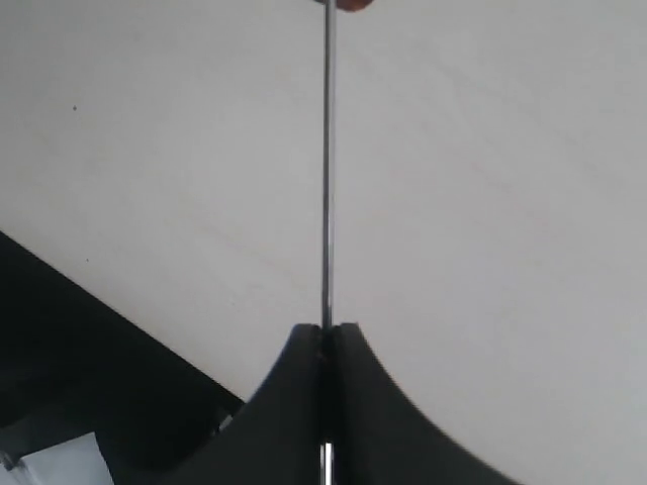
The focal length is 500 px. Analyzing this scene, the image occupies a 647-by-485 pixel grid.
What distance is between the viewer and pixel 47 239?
29.3cm

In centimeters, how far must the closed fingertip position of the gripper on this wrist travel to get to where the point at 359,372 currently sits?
3.0

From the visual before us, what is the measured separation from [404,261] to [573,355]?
93 mm

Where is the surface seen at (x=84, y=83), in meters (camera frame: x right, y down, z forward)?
(-0.127, -0.075, 0.269)

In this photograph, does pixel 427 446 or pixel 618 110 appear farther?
pixel 618 110

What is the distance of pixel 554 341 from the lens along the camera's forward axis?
247 mm

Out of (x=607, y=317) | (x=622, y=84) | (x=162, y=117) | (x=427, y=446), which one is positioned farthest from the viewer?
(x=162, y=117)

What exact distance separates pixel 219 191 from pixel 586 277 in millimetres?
187

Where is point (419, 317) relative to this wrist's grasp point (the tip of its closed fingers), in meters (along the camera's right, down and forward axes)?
(0.049, 0.016, 0.137)

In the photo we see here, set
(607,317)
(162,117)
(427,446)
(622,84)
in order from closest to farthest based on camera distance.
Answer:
(427,446) < (622,84) < (607,317) < (162,117)

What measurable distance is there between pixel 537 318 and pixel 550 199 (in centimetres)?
5.9

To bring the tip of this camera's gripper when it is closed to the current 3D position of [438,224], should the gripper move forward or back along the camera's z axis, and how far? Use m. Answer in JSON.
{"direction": "forward", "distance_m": 0.127}

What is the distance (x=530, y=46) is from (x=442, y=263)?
107mm

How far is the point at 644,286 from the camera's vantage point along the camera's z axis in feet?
0.77

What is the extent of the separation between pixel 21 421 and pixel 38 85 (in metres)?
0.26

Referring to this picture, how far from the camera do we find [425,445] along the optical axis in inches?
2.74

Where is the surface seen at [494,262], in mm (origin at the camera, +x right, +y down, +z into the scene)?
(85, 19, 245)

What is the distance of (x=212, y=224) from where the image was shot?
0.27 meters

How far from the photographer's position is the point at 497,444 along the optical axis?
10.28 inches

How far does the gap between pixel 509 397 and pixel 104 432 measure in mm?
312

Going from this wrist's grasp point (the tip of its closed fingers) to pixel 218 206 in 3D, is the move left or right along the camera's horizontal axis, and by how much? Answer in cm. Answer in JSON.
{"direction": "left", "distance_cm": 5.7}

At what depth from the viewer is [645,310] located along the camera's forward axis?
9.30 inches

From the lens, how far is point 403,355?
26.3cm

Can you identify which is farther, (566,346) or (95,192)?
(95,192)

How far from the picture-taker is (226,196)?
0.27 metres

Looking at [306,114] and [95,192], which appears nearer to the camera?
[306,114]

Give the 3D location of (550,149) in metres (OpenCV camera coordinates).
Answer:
(0.105, -0.034, 0.230)
